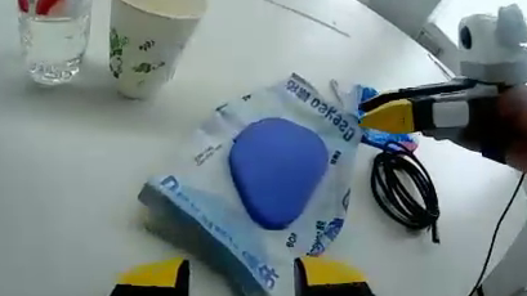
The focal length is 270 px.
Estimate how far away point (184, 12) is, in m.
0.18
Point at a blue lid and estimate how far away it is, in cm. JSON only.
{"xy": [278, 157], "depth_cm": 20.5}
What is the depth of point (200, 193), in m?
0.16
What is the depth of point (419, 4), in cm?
227.0
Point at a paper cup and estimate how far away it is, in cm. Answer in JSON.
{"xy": [152, 35], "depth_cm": 15.1}
